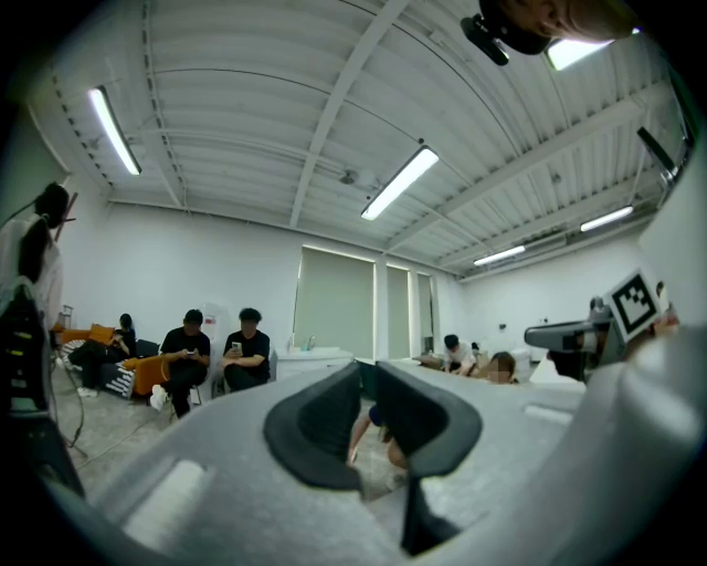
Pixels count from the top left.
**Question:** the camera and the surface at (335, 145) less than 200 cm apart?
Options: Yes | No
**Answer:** Yes

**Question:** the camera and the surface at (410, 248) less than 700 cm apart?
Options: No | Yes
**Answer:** Yes

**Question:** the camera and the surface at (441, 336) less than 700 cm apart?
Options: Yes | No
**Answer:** Yes

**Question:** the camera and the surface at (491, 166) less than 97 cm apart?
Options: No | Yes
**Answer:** No

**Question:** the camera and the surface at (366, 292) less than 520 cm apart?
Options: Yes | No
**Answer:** Yes

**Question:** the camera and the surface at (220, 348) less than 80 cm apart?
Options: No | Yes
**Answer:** No

